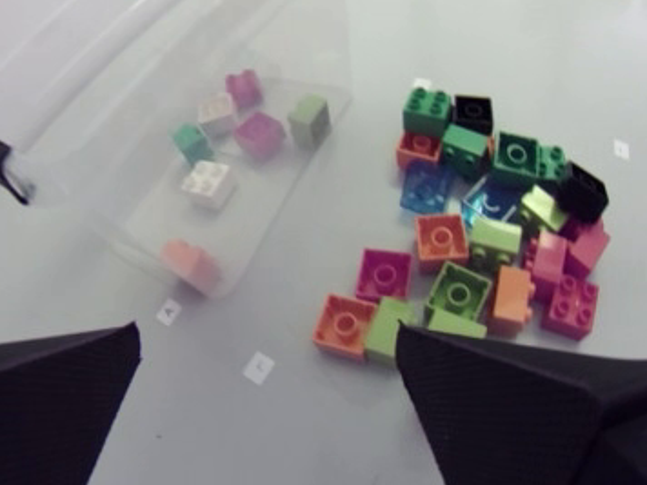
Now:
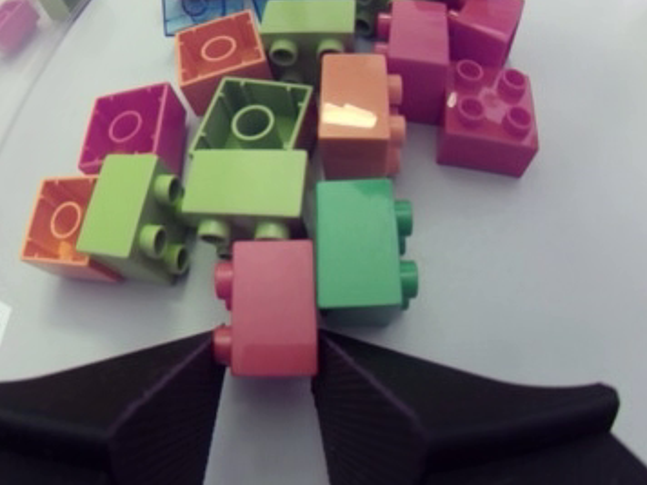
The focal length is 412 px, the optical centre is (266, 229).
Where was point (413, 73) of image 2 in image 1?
[541, 283]
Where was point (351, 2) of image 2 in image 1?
[519, 231]
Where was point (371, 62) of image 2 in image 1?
[523, 277]
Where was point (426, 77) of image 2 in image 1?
[547, 286]
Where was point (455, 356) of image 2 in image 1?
hidden
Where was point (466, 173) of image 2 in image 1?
[552, 334]
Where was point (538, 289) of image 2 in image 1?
hidden
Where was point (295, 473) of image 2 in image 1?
[440, 474]
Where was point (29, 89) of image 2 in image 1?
[283, 203]
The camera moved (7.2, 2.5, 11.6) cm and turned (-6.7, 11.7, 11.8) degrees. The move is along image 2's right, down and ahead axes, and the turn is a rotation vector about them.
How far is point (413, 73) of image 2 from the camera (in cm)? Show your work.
Same point in image 1: (541, 283)
Lens distortion: too large to triangulate
Depth by eye ≈ 11.5 cm
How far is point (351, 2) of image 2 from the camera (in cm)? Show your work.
Same point in image 1: (519, 231)
Lens distortion: too large to triangulate
Depth by eye ≈ 12.3 cm
